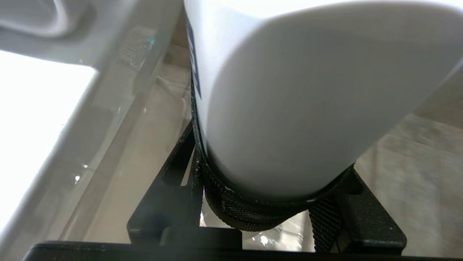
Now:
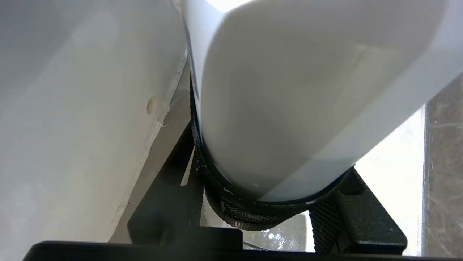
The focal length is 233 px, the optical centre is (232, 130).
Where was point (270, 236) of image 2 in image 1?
hidden
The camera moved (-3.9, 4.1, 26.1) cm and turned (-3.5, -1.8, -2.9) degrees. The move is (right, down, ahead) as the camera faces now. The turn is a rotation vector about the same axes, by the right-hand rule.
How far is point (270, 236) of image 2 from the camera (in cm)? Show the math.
Match in image 1: hidden, so can't triangulate
Depth by eye ≈ 23.1 cm
